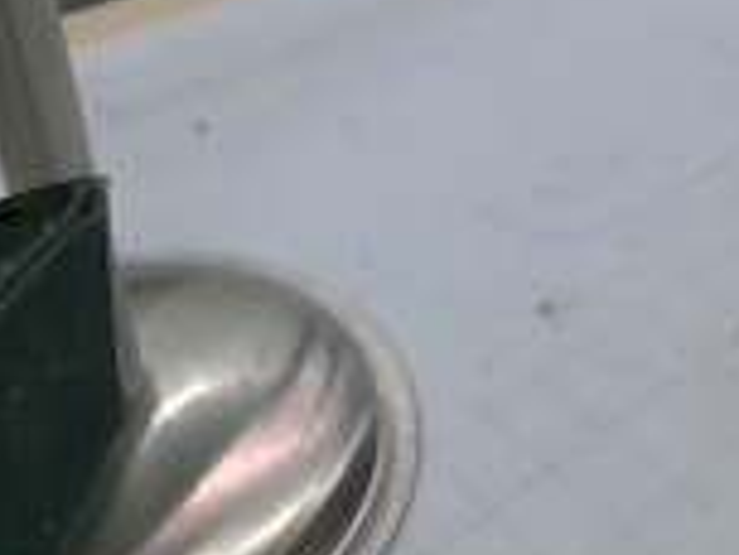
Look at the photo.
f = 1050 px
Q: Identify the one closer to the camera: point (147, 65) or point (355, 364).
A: point (355, 364)
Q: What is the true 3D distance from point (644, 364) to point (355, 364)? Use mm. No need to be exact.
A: 76
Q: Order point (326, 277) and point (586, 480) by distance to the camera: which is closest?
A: point (586, 480)
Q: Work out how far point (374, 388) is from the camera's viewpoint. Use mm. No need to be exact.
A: 270
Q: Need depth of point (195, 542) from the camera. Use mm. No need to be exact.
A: 227
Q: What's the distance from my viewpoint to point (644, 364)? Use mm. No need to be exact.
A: 275
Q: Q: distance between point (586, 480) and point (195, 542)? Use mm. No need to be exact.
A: 89
